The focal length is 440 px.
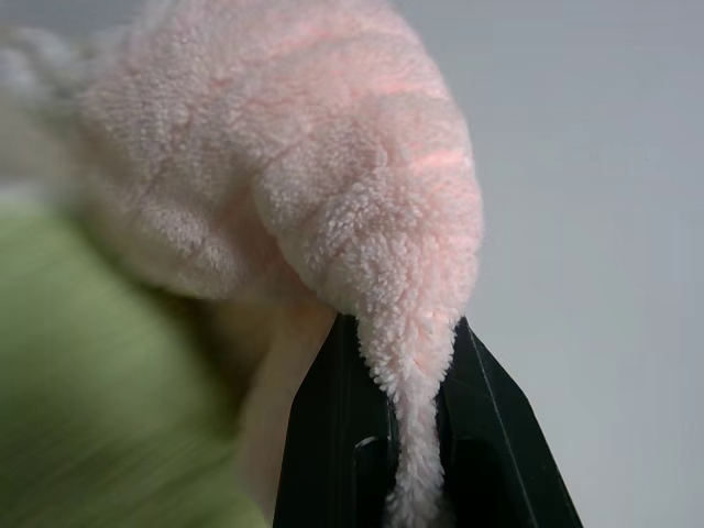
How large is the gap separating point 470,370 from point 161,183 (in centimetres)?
7.4

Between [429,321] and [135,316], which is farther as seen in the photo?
[135,316]

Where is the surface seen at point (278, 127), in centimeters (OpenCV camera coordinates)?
(-1.3, -2.5, 7.9)

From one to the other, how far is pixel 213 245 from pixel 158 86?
0.114 feet

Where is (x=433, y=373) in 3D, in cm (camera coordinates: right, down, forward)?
(1.2, 1.6, 6.6)

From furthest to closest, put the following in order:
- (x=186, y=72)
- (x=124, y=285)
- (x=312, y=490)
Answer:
(x=124, y=285) → (x=186, y=72) → (x=312, y=490)

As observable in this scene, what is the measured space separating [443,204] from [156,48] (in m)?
0.067

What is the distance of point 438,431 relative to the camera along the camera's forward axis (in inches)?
2.57

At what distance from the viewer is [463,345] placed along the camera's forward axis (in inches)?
2.75

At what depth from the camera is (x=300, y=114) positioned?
0.259 ft

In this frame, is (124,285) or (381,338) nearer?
(381,338)

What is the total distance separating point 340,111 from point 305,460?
5.8cm

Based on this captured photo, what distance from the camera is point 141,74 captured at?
87 millimetres

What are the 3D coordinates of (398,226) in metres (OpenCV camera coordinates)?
(0.007, -0.006, 0.068)

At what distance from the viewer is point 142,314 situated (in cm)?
12.5

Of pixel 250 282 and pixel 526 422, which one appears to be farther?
pixel 250 282

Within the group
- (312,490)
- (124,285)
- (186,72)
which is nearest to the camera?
(312,490)

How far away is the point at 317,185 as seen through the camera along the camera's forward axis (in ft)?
0.245

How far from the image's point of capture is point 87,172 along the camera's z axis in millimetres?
105

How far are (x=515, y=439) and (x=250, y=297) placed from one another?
69mm

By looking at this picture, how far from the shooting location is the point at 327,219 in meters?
0.072

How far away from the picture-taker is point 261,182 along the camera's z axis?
0.260 feet
